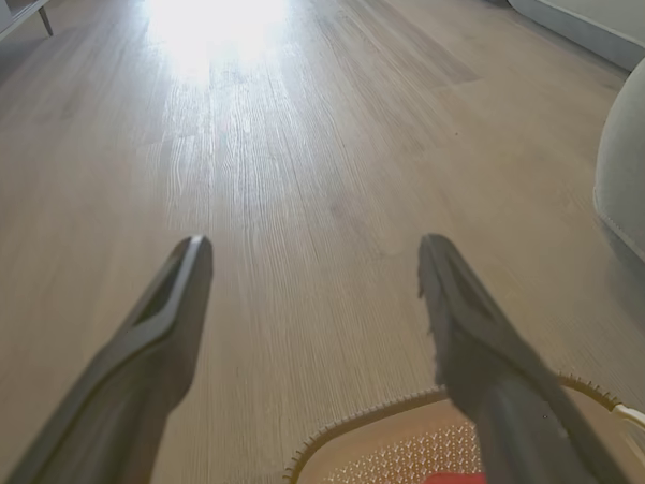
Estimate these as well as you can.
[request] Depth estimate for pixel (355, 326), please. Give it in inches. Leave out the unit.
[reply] 29.1
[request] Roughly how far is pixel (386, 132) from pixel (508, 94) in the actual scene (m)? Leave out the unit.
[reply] 0.321
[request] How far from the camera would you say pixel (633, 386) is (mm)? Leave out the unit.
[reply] 613
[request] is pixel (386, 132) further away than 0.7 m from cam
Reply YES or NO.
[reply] YES
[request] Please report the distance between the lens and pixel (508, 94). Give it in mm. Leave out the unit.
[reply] 1208
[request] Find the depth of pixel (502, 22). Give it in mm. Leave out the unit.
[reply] 1598
